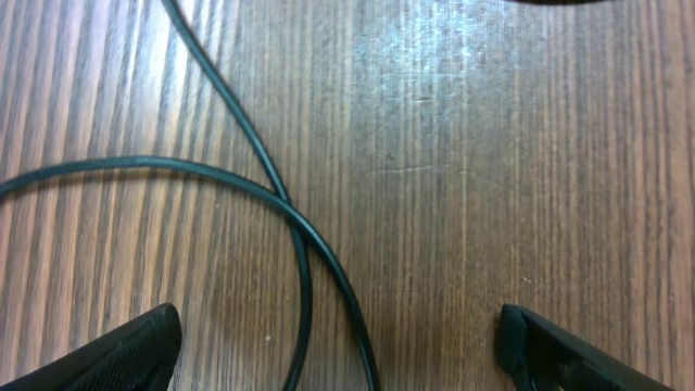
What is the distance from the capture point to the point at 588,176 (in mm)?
100

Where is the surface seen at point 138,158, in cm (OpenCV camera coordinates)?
(-6.6, -1.2, 11.2)

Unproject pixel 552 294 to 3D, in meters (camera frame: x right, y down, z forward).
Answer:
(0.059, 0.028, 0.099)

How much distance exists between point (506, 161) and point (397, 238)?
3.9 centimetres

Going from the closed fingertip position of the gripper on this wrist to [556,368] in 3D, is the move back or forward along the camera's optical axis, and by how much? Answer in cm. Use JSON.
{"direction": "back", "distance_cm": 2.2}

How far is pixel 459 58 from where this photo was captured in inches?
4.17

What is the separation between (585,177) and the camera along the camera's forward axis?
100mm

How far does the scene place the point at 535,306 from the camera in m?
0.099

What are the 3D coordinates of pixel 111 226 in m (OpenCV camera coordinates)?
(-0.075, 0.010, 0.112)

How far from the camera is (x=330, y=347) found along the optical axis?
0.103 meters

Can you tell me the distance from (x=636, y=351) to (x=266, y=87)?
13.1 cm

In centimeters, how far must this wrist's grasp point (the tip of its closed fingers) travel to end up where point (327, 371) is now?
2.0

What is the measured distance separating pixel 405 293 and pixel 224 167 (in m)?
0.067

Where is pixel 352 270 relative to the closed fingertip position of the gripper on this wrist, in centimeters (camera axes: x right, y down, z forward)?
(0.3, -1.2, 0.9)

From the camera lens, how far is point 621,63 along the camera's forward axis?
102 millimetres

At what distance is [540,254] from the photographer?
0.100 m

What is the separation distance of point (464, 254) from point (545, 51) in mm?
65

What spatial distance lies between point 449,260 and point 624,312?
1.96 inches

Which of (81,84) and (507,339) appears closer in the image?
(507,339)

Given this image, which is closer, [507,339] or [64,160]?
[507,339]

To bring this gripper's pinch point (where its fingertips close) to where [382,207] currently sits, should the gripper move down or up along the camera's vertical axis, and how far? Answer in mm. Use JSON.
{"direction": "up", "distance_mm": 31}

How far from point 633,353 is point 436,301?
5.5 centimetres

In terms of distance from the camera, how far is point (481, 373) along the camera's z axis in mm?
99

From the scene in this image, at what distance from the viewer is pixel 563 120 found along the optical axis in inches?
4.01
